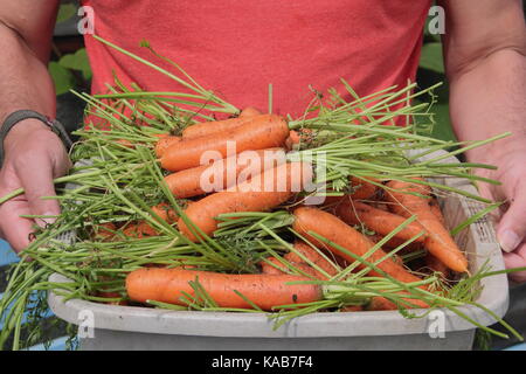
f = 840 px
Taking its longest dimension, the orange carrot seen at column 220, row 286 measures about 16 centimetres.
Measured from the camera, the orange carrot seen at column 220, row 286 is 69 centimetres away.
